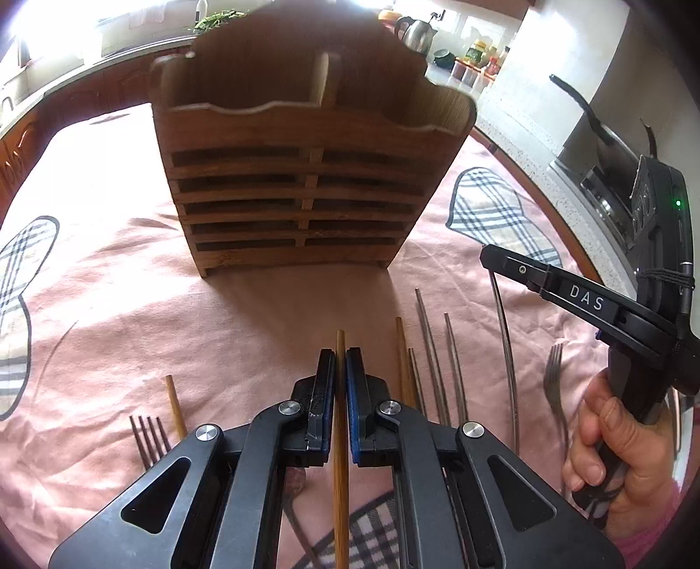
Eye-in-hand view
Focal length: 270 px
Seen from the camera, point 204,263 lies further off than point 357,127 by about 2.1 in.
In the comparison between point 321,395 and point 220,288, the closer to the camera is point 321,395.
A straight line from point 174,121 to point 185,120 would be 0.2 in long.
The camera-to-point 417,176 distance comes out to 5.0 in.
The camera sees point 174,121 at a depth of 3.0 in.
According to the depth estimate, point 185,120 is 3.0 in from the camera.
